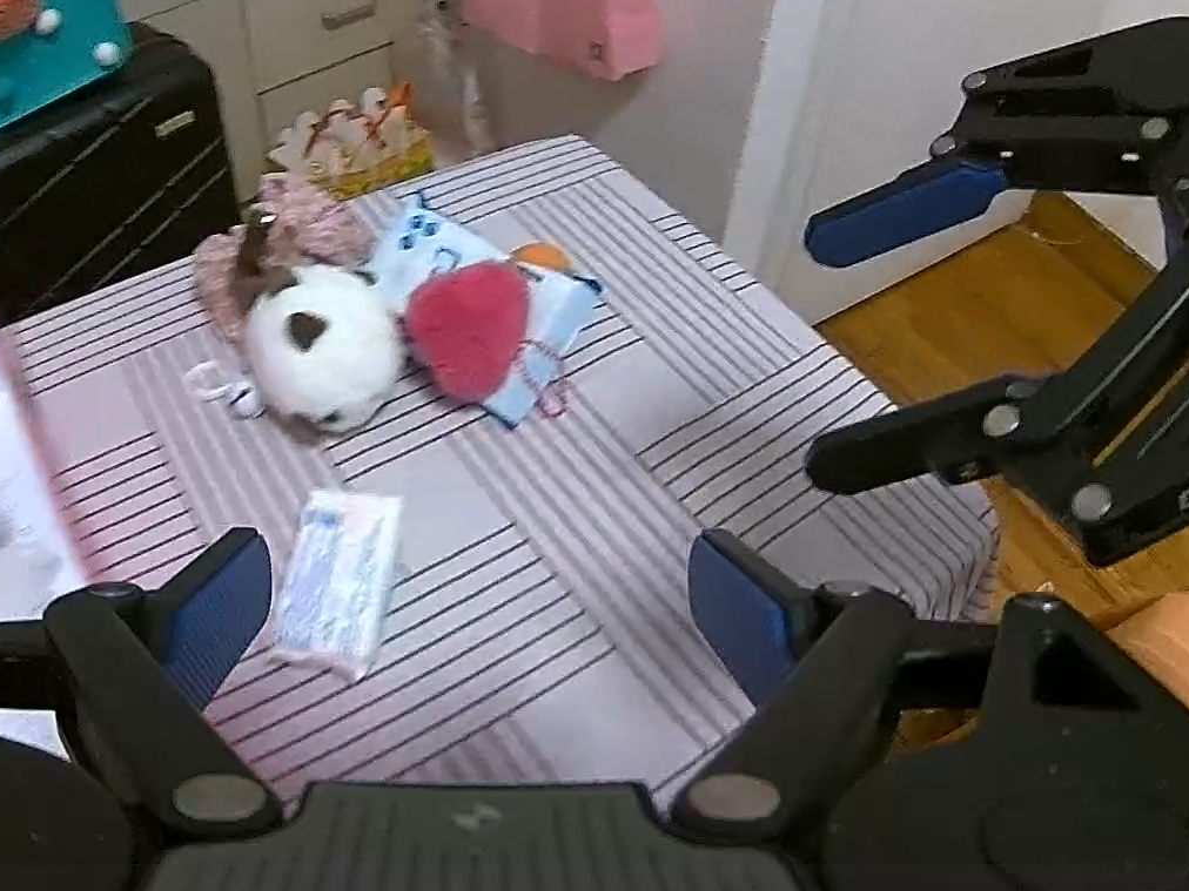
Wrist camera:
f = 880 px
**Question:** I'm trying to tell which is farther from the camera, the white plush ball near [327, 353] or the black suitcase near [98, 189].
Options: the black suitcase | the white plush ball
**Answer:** the black suitcase

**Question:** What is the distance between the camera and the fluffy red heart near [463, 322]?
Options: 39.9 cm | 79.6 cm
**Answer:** 39.9 cm

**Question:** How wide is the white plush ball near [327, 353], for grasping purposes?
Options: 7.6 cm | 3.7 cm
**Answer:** 7.6 cm

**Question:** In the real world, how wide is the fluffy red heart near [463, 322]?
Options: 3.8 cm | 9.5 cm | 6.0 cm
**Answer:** 6.0 cm

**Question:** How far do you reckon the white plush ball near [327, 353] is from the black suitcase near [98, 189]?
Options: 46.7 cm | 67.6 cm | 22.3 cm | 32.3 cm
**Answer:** 67.6 cm

